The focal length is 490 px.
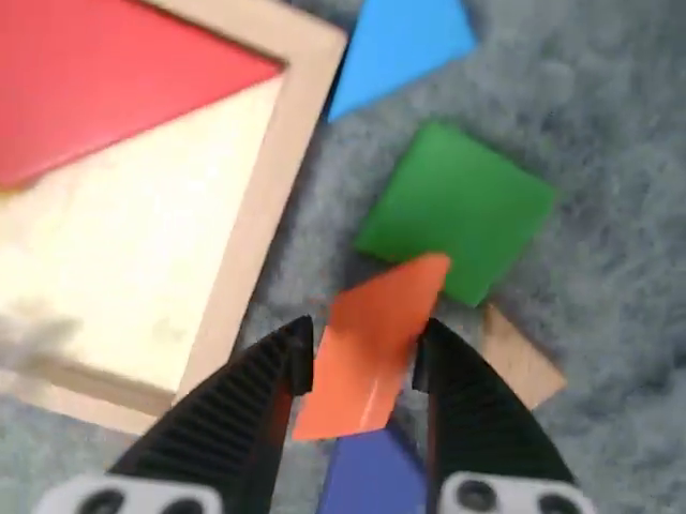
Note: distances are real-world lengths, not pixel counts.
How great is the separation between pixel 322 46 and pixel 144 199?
0.06 m

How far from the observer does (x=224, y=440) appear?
8.5 centimetres

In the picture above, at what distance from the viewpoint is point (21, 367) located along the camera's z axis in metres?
0.14

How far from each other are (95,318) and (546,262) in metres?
0.12

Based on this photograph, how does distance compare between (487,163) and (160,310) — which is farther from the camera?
(160,310)

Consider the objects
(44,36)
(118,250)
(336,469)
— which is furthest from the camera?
(336,469)

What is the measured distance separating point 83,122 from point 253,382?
0.07m

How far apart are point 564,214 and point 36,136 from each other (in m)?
0.13

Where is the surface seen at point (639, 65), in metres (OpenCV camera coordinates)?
(0.067, -0.041, 0.109)

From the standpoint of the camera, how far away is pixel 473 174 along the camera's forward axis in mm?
110

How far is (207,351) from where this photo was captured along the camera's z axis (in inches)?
5.14

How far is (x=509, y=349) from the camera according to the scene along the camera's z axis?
12.9 centimetres

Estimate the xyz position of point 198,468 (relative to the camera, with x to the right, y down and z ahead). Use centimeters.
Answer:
(-2.2, 3.5, 7.9)

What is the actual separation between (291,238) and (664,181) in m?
0.09

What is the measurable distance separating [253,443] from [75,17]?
9.1 cm

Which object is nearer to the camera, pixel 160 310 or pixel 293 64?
pixel 293 64

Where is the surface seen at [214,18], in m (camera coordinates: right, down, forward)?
(-0.025, -0.047, 0.099)

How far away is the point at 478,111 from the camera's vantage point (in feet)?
0.37

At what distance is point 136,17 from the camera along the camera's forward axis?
99 millimetres

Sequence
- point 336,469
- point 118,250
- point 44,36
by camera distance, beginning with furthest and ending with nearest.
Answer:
point 336,469 → point 118,250 → point 44,36

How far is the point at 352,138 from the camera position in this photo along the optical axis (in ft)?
0.38

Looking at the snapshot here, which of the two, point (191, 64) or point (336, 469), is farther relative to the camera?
point (336, 469)

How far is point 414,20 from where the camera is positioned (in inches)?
3.89
